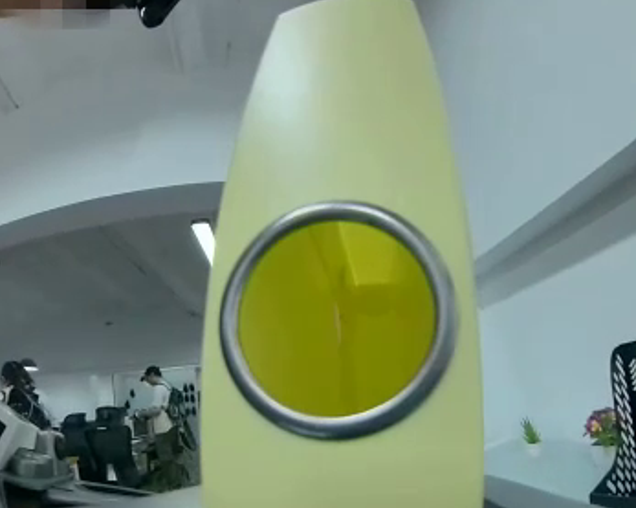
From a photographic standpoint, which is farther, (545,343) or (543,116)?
(545,343)

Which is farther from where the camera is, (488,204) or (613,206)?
(488,204)

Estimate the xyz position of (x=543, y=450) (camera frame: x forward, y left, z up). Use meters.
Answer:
(0.545, -0.709, -0.590)

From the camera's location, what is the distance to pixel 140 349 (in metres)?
4.735

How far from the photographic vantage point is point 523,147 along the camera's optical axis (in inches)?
29.16

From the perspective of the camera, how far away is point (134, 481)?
1883mm

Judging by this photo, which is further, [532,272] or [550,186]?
[532,272]

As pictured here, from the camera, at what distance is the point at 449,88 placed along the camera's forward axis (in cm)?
112.6

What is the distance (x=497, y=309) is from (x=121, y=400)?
20.607 feet

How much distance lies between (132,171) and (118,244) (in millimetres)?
2302

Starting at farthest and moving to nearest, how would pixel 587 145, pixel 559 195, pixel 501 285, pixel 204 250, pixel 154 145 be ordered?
pixel 204 250 > pixel 154 145 > pixel 501 285 > pixel 559 195 > pixel 587 145

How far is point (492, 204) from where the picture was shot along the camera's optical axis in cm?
89.0

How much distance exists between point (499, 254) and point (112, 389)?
633.5 centimetres

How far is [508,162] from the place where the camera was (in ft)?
2.645

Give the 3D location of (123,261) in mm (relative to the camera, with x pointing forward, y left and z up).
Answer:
(3567, 2660, 15)

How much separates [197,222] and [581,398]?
10.703 feet

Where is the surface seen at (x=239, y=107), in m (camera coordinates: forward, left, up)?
(1.703, 0.493, 0.910)

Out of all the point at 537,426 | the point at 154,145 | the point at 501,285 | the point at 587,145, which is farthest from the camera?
the point at 154,145

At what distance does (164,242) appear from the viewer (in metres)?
3.391

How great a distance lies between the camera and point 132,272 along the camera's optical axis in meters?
3.862

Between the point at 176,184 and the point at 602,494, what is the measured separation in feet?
6.018

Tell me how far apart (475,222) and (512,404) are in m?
0.782

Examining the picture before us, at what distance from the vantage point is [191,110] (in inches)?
65.01
